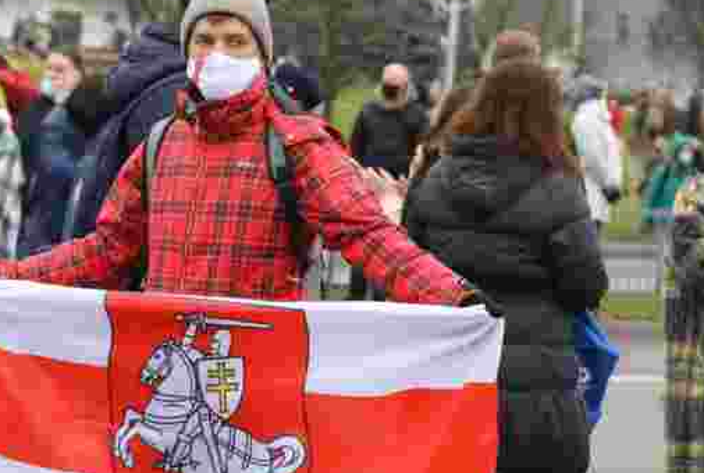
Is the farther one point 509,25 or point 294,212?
point 509,25

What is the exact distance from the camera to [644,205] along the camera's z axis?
113 feet

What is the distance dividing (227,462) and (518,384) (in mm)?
1222

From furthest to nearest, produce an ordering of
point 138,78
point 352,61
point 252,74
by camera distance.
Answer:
1. point 352,61
2. point 138,78
3. point 252,74

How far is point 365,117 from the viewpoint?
1908 centimetres

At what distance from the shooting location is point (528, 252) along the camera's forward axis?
23.4ft

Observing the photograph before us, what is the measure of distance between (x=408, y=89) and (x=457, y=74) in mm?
31239

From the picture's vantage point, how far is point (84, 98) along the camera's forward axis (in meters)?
12.1

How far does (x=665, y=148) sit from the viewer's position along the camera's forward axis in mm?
30239

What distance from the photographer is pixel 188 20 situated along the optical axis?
6.36 m

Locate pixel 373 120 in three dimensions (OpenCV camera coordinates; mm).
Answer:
(165, -887, 19016)

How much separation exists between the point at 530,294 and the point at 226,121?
1.35m

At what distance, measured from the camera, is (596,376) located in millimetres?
9028

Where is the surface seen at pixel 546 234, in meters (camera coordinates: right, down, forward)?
(0.55, -0.01, 7.11)

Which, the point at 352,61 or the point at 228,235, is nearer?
the point at 228,235

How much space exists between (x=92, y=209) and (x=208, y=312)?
5.21 feet

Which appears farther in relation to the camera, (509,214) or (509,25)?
(509,25)

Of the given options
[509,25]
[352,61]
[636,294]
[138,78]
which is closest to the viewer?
[138,78]

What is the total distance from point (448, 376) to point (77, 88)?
6.51 m

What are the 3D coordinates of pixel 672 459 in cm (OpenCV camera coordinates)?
(106, 74, 827)

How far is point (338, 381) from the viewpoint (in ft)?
20.3

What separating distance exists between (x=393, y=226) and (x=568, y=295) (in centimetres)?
112

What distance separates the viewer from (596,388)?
9138 millimetres
